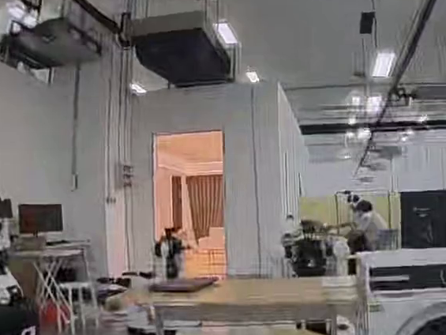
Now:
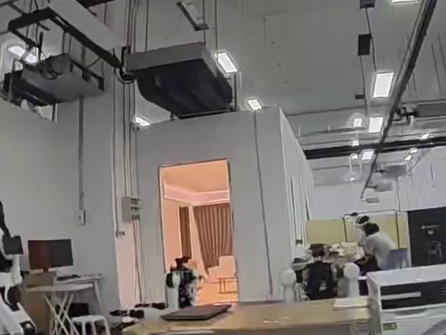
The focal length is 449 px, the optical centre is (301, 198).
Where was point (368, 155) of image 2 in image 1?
[364, 134]
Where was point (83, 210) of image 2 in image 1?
[75, 175]
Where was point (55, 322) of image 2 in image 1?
[42, 288]
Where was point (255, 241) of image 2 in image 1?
[246, 214]
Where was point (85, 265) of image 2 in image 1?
[75, 230]
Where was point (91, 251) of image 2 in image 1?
[81, 217]
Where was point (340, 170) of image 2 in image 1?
[335, 147]
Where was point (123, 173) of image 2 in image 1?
[117, 140]
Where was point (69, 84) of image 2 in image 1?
[67, 48]
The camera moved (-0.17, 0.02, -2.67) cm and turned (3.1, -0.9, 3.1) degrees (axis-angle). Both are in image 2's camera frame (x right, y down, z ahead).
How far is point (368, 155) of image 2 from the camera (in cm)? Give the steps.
In image 1: (364, 134)
Lens distortion: small
With the camera's turn undone = (364, 134) rotated by (-3.1, 0.9, -3.1) degrees = (368, 155)
Shift in x = 368 − 368 = 0 px, too small to triangulate
Estimated depth ≈ 904.9 cm
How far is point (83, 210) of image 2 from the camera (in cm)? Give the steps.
In image 1: (75, 175)
Lens distortion: too large to triangulate
Estimated depth ≈ 602.9 cm
